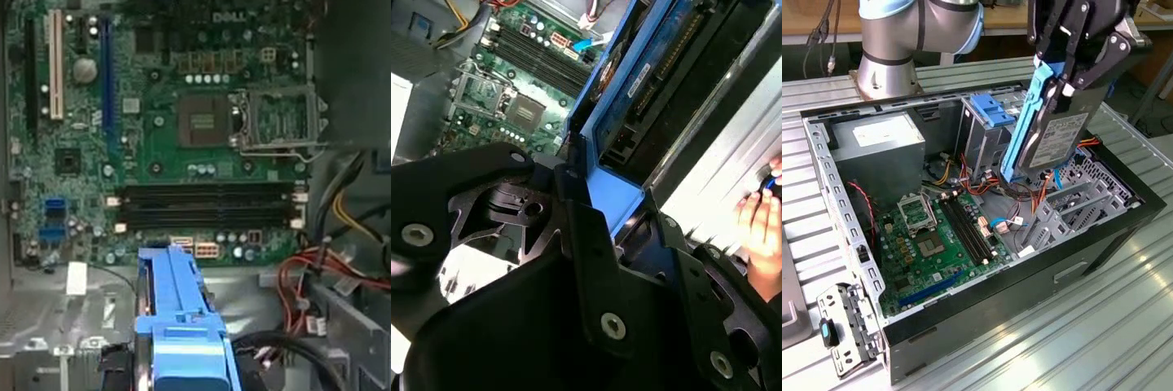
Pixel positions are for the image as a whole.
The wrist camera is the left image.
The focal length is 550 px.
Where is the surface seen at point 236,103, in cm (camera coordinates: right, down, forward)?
(3.2, -7.5, 44.6)

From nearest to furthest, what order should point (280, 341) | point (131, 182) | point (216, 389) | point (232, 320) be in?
point (216, 389), point (280, 341), point (131, 182), point (232, 320)

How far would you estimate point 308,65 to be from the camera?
45.1 cm

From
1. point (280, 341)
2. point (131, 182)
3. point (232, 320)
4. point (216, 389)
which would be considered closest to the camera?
point (216, 389)

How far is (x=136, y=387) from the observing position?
0.13 m

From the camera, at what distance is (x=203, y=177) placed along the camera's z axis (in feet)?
1.48

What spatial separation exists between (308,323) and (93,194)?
197 mm

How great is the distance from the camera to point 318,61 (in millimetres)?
445

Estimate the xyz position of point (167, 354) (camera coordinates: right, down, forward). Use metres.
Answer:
(-0.007, 0.037, 0.128)

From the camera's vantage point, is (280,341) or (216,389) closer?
(216,389)

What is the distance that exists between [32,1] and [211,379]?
38.2 cm

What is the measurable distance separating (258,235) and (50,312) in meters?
0.18

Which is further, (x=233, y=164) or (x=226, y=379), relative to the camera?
(x=233, y=164)

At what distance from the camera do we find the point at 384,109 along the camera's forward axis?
1.107 ft

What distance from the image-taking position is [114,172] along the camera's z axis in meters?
0.44

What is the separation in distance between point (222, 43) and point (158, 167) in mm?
112

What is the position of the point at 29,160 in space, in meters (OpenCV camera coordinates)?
(-0.134, -0.029, 0.432)

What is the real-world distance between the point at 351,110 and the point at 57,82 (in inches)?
8.57

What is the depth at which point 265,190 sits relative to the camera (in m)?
0.45

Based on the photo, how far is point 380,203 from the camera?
48.0 centimetres

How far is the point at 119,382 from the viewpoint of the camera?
13.5 cm

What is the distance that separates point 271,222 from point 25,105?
0.718ft
